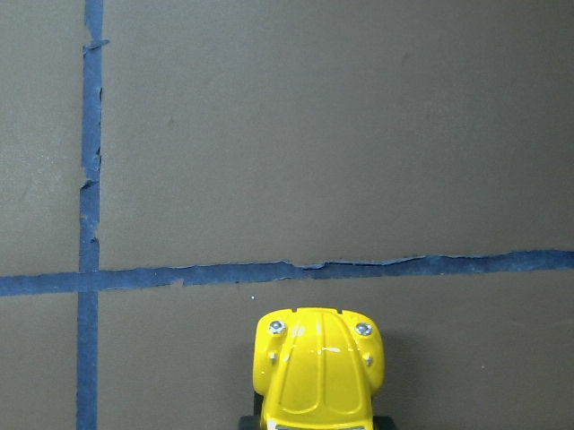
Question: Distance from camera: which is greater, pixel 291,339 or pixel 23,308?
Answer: Pixel 23,308

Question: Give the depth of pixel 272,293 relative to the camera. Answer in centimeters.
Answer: Approx. 20.2 centimeters

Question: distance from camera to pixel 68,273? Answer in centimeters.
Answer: Approx. 20.8 centimeters

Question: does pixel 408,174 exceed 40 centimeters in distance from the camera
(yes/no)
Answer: No

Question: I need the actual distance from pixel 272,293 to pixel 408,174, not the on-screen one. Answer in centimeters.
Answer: Approx. 9.0 centimeters

